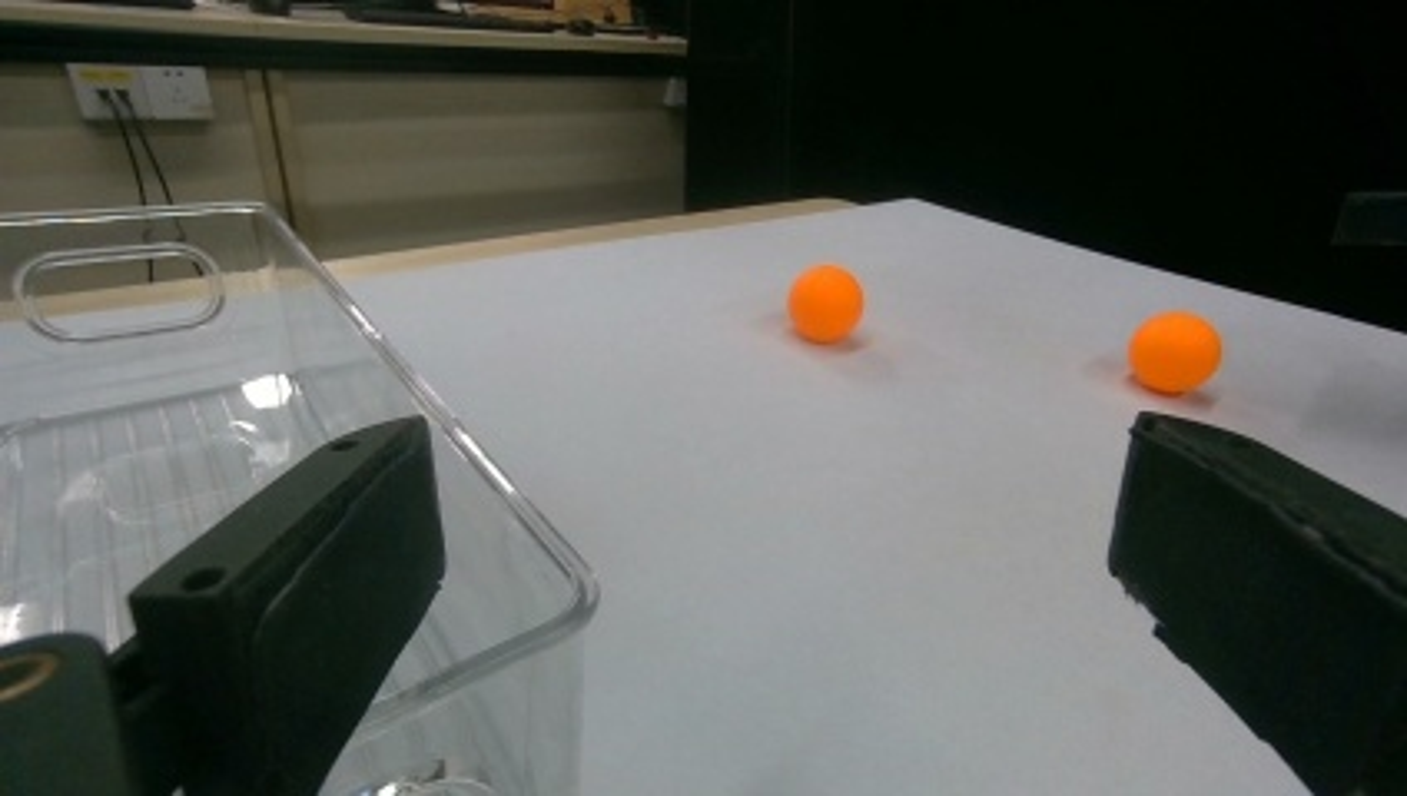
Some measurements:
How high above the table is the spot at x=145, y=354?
Its height is 1.8 cm.
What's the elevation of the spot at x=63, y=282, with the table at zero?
Its height is 4.5 cm.
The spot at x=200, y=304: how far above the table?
It's 3.4 cm up.
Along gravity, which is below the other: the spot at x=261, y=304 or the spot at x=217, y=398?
The spot at x=217, y=398 is lower.
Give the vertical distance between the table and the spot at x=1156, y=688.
Its height is 0.0 cm.
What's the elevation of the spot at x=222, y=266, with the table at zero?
Its height is 4.8 cm.
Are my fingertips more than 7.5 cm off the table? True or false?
True.
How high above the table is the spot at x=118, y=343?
Its height is 2.4 cm.
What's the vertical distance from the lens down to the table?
The camera is at 15.6 cm.
